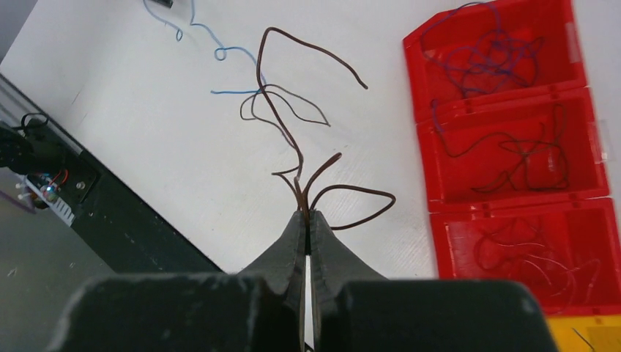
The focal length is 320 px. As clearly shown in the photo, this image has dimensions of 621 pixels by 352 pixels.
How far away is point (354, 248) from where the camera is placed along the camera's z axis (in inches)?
18.38

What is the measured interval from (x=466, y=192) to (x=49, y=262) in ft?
2.44

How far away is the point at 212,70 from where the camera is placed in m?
0.54

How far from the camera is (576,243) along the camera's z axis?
38.3cm

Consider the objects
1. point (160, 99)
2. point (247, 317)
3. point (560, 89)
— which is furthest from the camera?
point (160, 99)

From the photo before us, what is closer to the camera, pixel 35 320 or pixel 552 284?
pixel 552 284

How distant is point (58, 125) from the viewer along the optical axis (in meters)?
0.61

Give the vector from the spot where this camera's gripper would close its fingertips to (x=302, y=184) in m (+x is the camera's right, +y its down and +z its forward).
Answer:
(-0.011, -0.009, 0.342)

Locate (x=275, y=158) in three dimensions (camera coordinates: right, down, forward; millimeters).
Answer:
(-56, -32, 503)

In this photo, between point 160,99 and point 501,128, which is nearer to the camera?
point 501,128

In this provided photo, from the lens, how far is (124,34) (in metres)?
0.59

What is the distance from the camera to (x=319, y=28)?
0.50 m

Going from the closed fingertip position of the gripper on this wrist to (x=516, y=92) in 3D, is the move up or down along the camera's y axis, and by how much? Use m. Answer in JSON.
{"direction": "up", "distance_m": 0.116}

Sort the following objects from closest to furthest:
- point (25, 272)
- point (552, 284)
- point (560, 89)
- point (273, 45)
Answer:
point (560, 89), point (552, 284), point (273, 45), point (25, 272)

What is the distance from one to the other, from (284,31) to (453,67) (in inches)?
10.49

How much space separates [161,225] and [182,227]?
0.04 m

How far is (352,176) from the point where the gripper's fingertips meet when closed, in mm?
331

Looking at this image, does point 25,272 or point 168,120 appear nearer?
point 168,120

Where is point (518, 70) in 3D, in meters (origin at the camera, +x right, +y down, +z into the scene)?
(0.280, -0.147, 0.424)

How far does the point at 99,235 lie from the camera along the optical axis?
0.57 metres

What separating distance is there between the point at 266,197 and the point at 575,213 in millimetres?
410

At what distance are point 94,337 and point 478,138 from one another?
1.574ft

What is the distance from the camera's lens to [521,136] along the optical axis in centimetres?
42.0

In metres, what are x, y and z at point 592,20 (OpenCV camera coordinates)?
(0.371, -0.208, 0.415)

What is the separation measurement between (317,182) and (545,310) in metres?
0.32

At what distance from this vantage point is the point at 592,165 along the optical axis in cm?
34.2

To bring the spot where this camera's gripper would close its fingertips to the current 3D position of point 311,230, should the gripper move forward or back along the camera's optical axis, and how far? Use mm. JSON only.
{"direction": "back", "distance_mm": 35}
